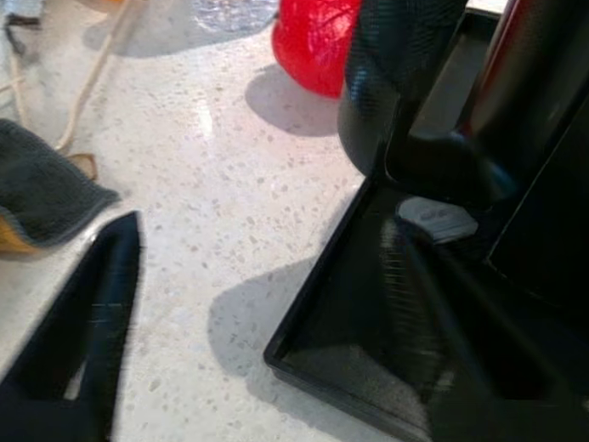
Looking through the camera, the surface at (267, 291) is about 24.3cm away.
The depth of the surface at (311, 120) is 30.7cm.
Checking the surface at (218, 348) against the surface at (355, 133), the farther from the camera turns out to be the surface at (218, 348).
Of the surface at (254, 362) and the surface at (36, 69), the camera is farther from the surface at (36, 69).
